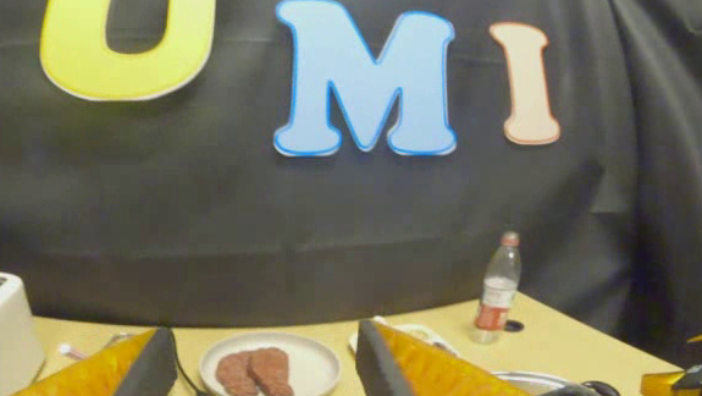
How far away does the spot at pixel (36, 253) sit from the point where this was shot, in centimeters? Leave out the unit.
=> 52.5
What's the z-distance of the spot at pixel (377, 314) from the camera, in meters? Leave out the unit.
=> 0.804
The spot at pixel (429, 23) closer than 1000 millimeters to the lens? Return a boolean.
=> True
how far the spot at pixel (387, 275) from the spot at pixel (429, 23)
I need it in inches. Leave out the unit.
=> 23.0
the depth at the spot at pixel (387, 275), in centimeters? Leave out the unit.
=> 78.6
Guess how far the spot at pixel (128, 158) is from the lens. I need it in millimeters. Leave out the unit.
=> 560
